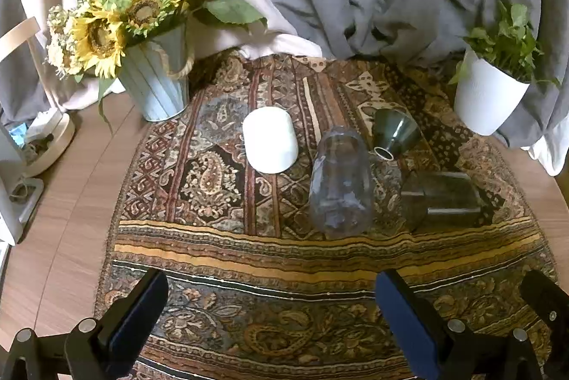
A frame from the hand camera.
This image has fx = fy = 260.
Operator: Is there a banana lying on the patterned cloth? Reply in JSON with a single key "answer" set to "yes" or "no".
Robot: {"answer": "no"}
Operator: Hey, how wide's the white cup @ <271, 140> in cm? No need to be exact.
Robot: 6 centimetres
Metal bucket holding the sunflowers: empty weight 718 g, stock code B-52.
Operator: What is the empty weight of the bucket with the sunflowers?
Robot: 718 g
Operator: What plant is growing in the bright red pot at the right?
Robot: The pot at the right is white, not red, and it holds a leafy green plant.
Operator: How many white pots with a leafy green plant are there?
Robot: There is one white pot with a leafy green plant.
